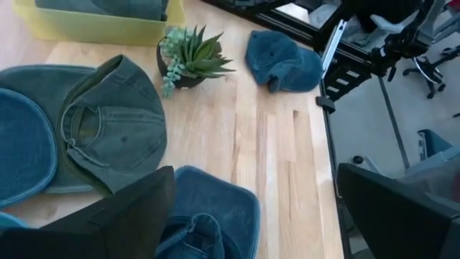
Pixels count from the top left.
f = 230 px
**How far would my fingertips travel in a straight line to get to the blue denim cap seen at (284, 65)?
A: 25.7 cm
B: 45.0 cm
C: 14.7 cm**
B

